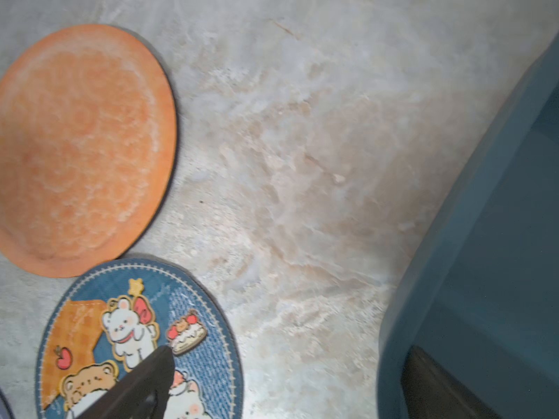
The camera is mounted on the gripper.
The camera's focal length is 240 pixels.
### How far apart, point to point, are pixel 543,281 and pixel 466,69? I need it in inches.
~5.1 inches

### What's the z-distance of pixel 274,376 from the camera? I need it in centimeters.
About 16.6 centimeters.

